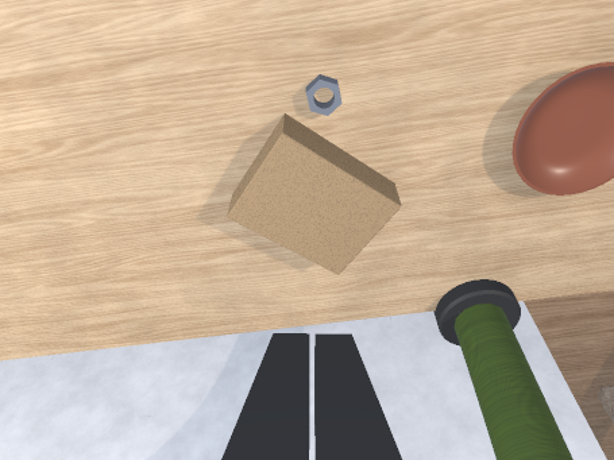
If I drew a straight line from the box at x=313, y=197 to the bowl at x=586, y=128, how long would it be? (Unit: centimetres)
About 23.8 centimeters.
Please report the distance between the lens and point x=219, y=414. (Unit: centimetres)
Point x=219, y=414 sits about 73.7 centimeters away.
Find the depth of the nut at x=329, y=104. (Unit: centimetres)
It's 37.4 centimeters away.
